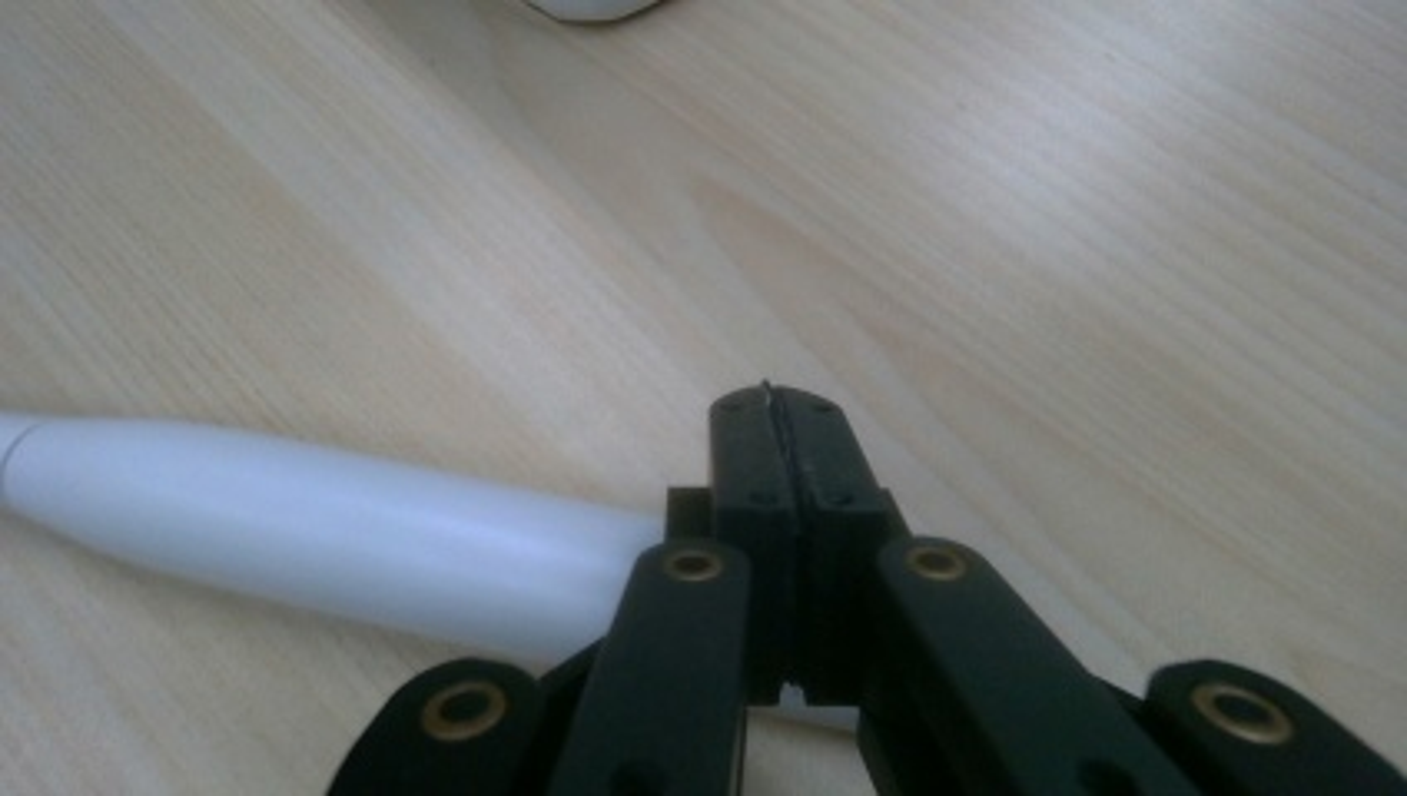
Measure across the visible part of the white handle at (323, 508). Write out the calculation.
True size ≈ 2.5 cm
Edges: (302, 609), (335, 453)
Size in the image = √((335 - 302)² + (609 - 453)²) = 159 px
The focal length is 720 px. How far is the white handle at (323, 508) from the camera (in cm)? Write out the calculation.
Depth = focal length · true size / size in the image = 720 · 2.5 / 159 = 11.3 cm
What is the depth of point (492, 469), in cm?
13.4
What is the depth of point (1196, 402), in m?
0.150
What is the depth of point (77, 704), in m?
0.114
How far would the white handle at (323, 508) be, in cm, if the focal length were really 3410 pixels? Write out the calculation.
Depth = focal length · true size / size in the image = 3410 · 2.5 / 159 = 53.6 cm
